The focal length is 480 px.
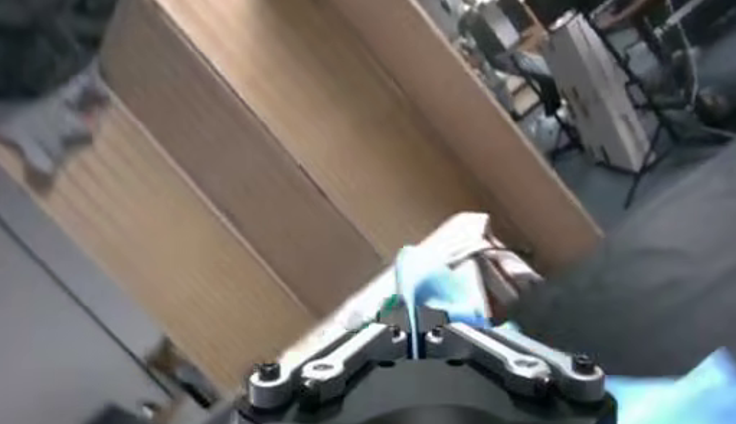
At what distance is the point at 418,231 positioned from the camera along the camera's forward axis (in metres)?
1.895

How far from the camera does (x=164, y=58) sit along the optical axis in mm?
1782

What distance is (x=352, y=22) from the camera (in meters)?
1.780

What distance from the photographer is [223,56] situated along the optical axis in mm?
1703

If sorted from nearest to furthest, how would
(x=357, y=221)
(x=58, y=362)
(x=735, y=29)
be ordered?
(x=357, y=221) < (x=735, y=29) < (x=58, y=362)

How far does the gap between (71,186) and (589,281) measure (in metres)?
2.089

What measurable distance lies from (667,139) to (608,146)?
12.33 inches

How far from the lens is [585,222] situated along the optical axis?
1491 mm

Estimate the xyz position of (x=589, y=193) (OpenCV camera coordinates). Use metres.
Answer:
(1.336, -0.108, 2.770)

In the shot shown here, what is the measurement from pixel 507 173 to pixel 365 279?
0.711m

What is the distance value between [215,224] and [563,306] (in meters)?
1.846

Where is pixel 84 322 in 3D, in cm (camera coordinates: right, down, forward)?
(-227.3, 88.3, 391.0)

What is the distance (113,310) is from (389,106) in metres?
3.271

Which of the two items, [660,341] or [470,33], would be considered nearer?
[660,341]

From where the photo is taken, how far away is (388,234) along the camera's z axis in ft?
6.099

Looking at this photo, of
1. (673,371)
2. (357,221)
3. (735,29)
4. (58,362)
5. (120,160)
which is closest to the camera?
(673,371)

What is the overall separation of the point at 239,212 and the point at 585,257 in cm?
172.5

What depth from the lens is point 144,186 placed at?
81.62 inches

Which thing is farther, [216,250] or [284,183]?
[216,250]

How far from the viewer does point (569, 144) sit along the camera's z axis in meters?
3.667

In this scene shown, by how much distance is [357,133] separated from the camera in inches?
73.10

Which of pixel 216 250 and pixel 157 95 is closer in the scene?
pixel 157 95

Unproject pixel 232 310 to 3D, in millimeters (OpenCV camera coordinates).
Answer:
(-597, 436, 2135)
